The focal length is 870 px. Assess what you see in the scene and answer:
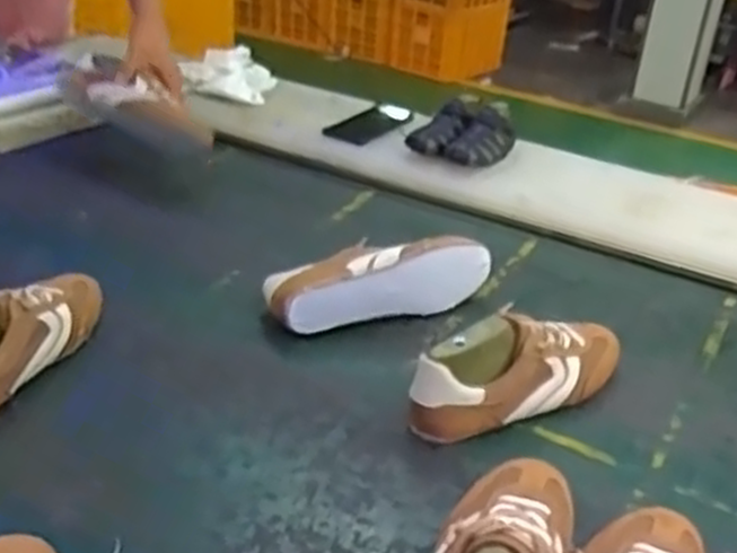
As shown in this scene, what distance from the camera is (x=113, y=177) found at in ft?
4.176

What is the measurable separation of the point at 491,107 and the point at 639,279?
36.9 cm

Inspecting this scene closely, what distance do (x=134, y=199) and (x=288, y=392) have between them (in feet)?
1.626

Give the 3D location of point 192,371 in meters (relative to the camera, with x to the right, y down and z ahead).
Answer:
(-0.176, 0.097, 0.877)

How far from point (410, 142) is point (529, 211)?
0.208 metres

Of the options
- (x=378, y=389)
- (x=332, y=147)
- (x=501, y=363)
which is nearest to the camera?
(x=501, y=363)

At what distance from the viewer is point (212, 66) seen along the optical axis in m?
1.556

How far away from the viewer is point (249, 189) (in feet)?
4.149

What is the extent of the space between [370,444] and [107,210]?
1.883ft

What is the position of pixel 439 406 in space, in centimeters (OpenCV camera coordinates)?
(6.5, 12.0, 78.4)

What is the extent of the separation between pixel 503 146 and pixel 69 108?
26.63 inches

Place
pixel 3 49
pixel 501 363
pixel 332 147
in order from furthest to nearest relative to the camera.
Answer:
pixel 3 49, pixel 332 147, pixel 501 363

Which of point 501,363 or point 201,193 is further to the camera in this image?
point 201,193

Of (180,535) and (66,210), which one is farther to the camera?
(66,210)

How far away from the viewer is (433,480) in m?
0.757

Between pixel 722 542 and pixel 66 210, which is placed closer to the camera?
pixel 722 542

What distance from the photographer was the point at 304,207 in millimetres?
1233

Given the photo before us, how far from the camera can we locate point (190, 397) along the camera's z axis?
2.748 ft

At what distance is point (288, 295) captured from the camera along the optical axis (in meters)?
0.925

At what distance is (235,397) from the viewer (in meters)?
0.846

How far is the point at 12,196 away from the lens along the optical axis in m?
1.186

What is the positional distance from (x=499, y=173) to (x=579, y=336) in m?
0.497

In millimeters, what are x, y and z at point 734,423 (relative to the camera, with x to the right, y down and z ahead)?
(375, 151, 860)
